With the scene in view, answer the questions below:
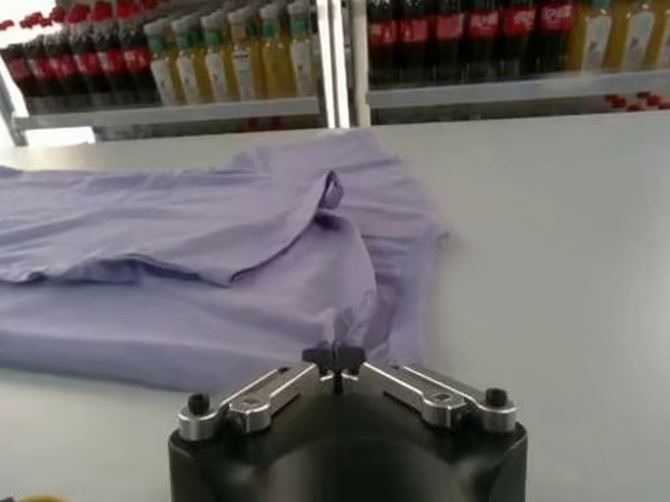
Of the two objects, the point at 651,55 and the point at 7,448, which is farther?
the point at 651,55

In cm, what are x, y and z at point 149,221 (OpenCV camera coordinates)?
(-17.1, -2.7, 41.0)

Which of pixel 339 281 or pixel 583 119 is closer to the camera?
pixel 339 281

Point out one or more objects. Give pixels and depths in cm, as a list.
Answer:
- cloth (153, 258): 32.3 cm

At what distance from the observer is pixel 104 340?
0.854 ft

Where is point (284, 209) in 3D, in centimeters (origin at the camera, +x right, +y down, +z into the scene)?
(-4.5, -3.6, 39.6)

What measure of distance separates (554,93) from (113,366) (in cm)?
102.8

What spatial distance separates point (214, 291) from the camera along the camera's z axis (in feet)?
1.003

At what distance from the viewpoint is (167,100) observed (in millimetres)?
1144

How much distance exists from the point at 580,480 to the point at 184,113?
45.24 inches

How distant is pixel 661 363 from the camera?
22.8cm

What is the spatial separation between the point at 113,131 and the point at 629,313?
150.9 cm

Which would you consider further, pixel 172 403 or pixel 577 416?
pixel 172 403

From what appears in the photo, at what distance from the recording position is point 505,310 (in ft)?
0.888

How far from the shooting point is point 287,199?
0.418 meters

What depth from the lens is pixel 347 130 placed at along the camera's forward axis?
1.905 feet

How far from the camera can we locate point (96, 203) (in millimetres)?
452

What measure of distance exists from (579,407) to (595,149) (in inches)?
13.10
